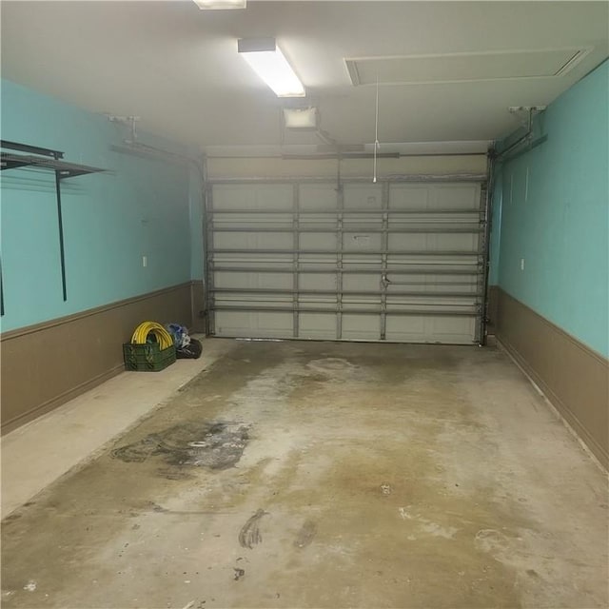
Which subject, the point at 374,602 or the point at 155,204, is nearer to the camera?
the point at 374,602

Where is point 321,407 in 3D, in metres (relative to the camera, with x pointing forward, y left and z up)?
(4.48, -0.14, -0.89)

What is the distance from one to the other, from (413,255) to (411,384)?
8.13 feet

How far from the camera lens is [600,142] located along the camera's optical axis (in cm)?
352

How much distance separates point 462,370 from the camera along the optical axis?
5.73 metres

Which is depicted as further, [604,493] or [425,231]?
[425,231]

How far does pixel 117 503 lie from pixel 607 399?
3.02 m

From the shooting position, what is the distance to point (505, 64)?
11.3 ft

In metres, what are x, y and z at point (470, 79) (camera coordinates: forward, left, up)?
(3.80, -1.21, 1.64)

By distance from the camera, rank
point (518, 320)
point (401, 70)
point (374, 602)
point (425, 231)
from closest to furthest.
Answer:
point (374, 602)
point (401, 70)
point (518, 320)
point (425, 231)

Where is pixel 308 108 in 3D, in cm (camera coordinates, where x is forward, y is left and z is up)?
(438, -4, 165)

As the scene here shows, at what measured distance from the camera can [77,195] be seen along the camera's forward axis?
4.75 metres

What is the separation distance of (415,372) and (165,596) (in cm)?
393

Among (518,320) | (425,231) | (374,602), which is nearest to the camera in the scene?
(374,602)

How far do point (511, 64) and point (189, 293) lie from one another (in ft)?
17.5

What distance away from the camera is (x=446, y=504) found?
2879mm

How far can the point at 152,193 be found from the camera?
634cm

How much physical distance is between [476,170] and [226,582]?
20.0ft

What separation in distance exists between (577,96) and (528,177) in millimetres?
1551

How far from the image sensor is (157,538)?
8.46 feet

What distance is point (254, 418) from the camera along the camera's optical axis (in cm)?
423

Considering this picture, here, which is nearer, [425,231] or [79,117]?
[79,117]

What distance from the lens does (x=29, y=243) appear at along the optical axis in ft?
13.4
